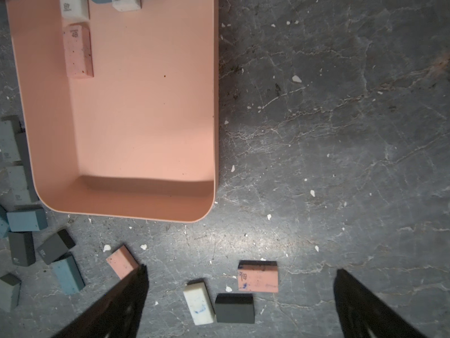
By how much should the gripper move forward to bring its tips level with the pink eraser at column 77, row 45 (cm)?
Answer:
Approximately 16.3 centimetres
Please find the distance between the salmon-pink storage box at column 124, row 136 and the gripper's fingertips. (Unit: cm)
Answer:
Approximately 19.6 centimetres
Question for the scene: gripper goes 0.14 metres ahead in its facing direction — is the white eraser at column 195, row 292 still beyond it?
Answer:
No
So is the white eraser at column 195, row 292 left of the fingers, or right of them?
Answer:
Left
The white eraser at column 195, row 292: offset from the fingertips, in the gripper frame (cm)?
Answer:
Left by 5.7 centimetres, down by 13.2 centimetres, forward by 7.6 centimetres
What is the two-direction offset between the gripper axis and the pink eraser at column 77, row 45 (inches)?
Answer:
Left by 6.8 inches, up by 4.2 inches
